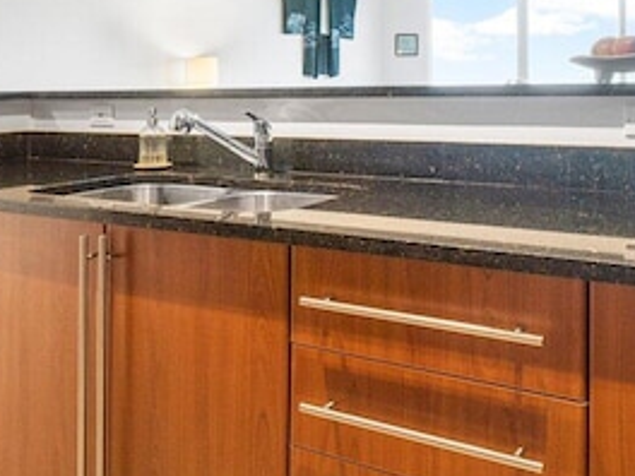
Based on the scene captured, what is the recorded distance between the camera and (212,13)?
17.1 feet

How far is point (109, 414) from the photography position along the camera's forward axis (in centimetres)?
155

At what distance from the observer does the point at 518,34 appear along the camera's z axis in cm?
668

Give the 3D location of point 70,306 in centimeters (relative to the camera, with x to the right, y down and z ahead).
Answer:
(-50, 13, 156)

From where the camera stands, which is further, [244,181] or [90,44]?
[90,44]

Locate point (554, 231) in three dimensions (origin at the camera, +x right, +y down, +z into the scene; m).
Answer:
(0.39, -0.01, 1.12)

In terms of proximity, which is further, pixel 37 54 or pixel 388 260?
pixel 37 54

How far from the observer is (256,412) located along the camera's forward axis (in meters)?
1.34

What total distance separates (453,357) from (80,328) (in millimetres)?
810

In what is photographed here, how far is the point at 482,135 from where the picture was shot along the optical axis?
1646 millimetres

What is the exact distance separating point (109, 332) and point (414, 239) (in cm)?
73

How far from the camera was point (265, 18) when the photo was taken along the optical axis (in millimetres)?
5758

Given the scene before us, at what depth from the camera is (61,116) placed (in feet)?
8.26

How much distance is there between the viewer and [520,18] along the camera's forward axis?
662 centimetres

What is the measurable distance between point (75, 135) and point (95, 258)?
111cm

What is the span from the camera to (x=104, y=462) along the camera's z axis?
1572 mm

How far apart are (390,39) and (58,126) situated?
5351 millimetres

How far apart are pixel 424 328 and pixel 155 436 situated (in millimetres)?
655

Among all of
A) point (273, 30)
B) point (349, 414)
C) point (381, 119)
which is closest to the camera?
point (349, 414)

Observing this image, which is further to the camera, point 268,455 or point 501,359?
point 268,455

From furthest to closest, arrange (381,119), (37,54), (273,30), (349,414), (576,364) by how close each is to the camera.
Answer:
(273,30) > (37,54) > (381,119) > (349,414) > (576,364)

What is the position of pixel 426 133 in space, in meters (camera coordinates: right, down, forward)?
(0.28, -0.26, 1.73)

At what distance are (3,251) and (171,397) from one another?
1.75ft
